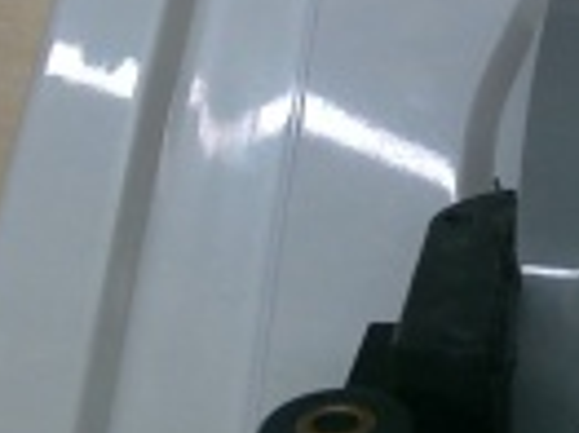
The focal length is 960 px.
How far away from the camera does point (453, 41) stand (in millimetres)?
143

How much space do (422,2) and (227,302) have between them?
0.053 meters

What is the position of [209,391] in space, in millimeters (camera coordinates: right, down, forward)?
(-10, 23, 133)

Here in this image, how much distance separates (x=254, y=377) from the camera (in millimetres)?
132

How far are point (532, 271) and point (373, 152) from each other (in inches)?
2.16

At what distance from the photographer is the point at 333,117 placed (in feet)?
0.467

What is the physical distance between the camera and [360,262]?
13.3cm

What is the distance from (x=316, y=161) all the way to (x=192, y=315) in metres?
0.027

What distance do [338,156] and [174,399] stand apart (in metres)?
0.039

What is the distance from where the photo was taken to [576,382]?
83 mm

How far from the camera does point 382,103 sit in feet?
0.464

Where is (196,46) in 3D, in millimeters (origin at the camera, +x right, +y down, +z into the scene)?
(-13, -25, 152)

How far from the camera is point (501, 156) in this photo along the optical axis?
133 millimetres

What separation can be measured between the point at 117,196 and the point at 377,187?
0.119ft

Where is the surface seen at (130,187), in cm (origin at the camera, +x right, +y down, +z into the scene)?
(-2.1, -0.4, 14.5)

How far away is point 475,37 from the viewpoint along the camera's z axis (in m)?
0.142

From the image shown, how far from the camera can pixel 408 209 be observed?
135 mm
